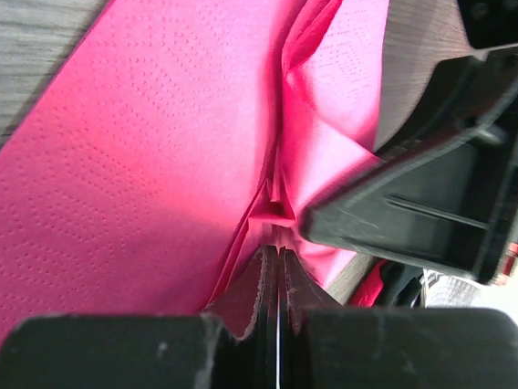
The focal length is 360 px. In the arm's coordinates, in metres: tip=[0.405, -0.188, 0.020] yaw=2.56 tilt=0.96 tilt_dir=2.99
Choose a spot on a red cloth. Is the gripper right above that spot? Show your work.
Red cloth: at (203, 111)
Going straight down, the gripper lands at: (257, 244)
Gap right in the image ≈ -0.024 m
Gap up in the image ≈ 0.063 m
Image right, in the arm's axes = (cos(yaw), sin(yaw)) = (cos(2.56), sin(2.56)) = (-0.836, 0.549)
Image up, in the arm's axes = (-sin(yaw), cos(yaw)) = (-0.549, -0.836)
Move = gap right × image right + gap up × image up = -0.024 × (-0.836, 0.549) + 0.063 × (-0.549, -0.836) = (-0.015, -0.066) m
New position = tip + move = (0.405, -0.188) + (-0.015, -0.066) = (0.390, -0.254) m
Length of the move = √((-0.015)² + (-0.066)²) = 0.068 m
Lined up (within 0.02 m)? 0.068 ≥ 0.02, so no
